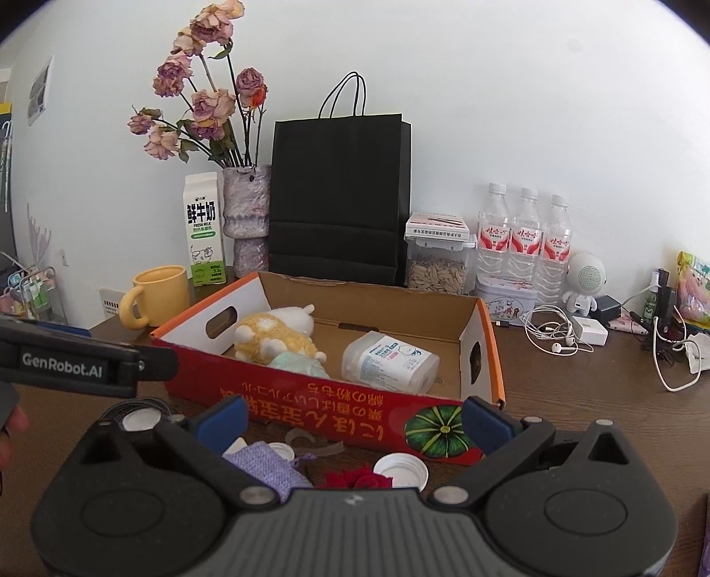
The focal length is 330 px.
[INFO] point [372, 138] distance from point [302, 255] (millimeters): 251
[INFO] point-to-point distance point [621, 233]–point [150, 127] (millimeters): 1038
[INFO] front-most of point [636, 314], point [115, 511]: point [115, 511]
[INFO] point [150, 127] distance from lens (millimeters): 548
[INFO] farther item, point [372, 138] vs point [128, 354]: point [372, 138]
